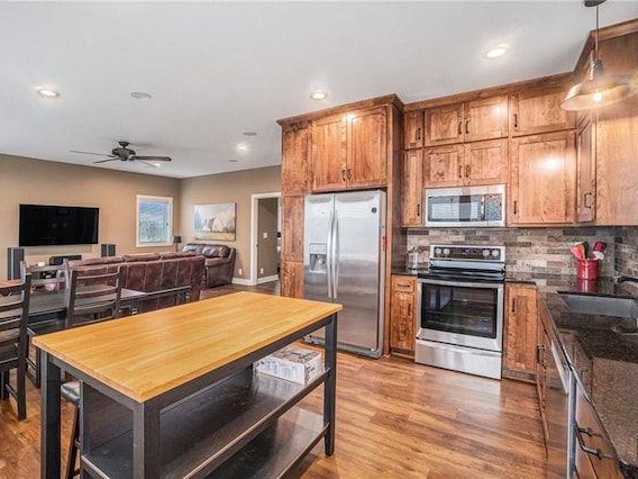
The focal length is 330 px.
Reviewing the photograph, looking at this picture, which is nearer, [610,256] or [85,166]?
[610,256]

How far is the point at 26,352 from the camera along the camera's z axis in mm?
2276

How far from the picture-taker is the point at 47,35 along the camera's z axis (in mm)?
2307

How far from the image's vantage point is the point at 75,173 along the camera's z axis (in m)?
6.94

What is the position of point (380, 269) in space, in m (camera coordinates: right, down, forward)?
(0.62, 0.30, 3.41)

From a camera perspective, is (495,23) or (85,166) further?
(85,166)

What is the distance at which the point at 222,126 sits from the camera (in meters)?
4.41

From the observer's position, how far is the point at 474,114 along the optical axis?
3.33 metres

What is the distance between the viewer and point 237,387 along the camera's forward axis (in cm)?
174

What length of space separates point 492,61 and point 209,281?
6367mm

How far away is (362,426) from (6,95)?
4591 millimetres

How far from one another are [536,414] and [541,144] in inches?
88.3

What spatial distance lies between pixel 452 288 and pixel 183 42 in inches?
120

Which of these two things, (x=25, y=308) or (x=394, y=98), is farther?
(x=394, y=98)

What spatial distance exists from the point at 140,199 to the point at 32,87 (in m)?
5.21

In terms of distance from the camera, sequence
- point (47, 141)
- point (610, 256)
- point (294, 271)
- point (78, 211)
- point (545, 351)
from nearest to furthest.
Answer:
point (545, 351), point (610, 256), point (294, 271), point (47, 141), point (78, 211)

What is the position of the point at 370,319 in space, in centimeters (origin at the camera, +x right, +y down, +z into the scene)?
(52, 82, 344)

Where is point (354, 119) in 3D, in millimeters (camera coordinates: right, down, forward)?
(374, -1283, 3582)

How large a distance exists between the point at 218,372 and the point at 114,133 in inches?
192

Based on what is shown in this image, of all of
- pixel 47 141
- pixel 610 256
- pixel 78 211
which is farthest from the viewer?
pixel 78 211

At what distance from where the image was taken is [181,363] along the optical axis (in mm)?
1068

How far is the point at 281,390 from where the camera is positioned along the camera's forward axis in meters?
1.72

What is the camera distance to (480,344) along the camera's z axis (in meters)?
3.08
